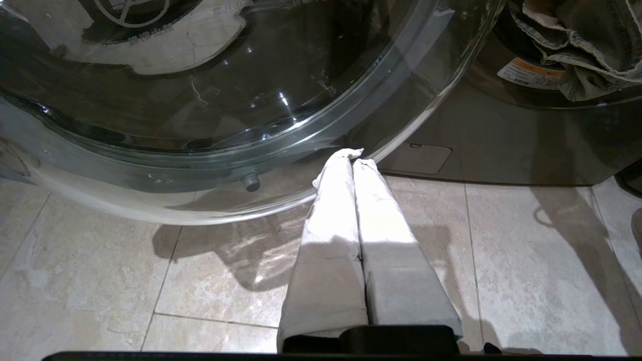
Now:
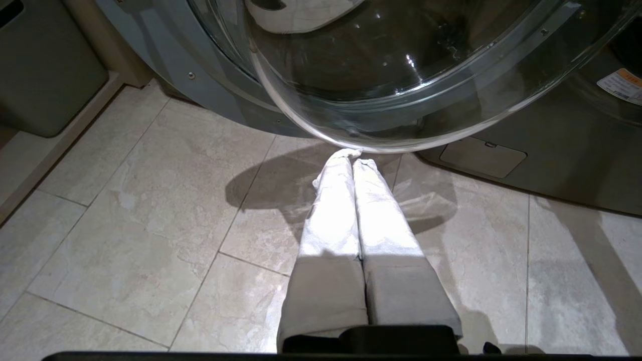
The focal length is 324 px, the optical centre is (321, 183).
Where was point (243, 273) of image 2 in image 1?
[185, 330]
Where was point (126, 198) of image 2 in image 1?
[36, 276]
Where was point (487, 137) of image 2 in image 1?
[409, 139]
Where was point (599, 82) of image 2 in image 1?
[499, 73]
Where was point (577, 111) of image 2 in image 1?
[485, 103]
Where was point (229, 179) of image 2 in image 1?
[156, 228]
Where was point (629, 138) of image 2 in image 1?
[537, 120]
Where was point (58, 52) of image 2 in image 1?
out of view
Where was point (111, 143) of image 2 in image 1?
[10, 214]
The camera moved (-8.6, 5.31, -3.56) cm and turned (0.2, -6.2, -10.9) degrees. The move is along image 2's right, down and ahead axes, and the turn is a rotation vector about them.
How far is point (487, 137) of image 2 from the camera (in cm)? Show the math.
Same point in image 1: (409, 139)
Lens distortion: small
With the camera's turn undone = (409, 139) rotated by (-0.2, 6.2, 10.9) degrees = (455, 160)
Parallax in x = 455 - 487 = -32 px
Pixels from centre = 455 - 321 = 134 px
Depth = (focal length × move right - pixels from centre × move ahead) / parallax = (324 × (-8.6) - 134 × (-3.56)) / (-32) = (-2786.4 - (-477.04)) / (-32) = -2309.36 / (-32) = 72.2 cm
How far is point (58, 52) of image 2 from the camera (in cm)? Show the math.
Same point in image 1: out of view, so can't triangulate
Depth ≈ 75.6 cm
